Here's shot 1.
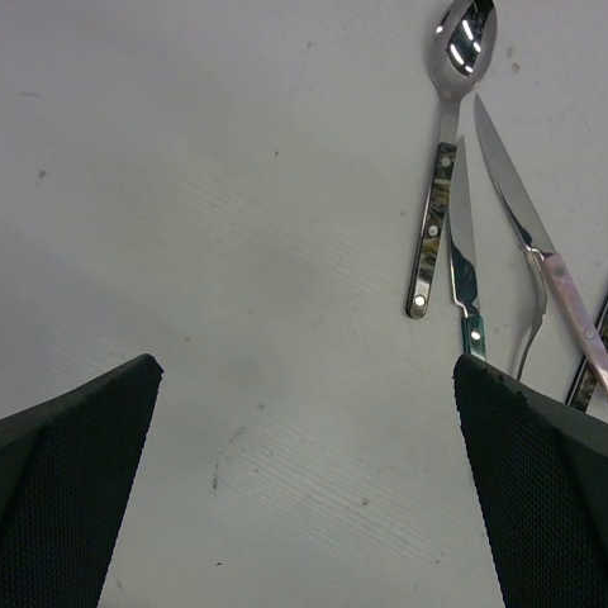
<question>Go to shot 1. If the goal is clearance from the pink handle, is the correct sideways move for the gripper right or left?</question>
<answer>left</answer>
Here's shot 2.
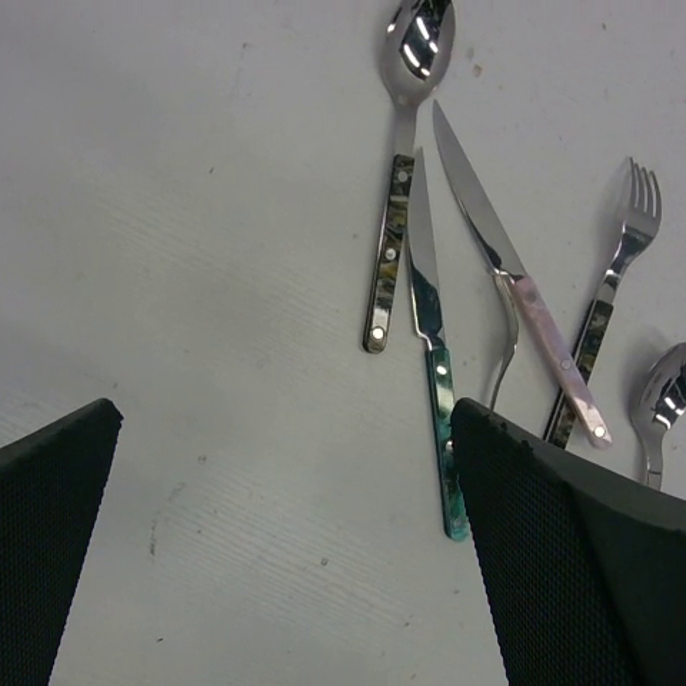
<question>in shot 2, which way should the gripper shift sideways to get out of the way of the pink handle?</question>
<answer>left</answer>
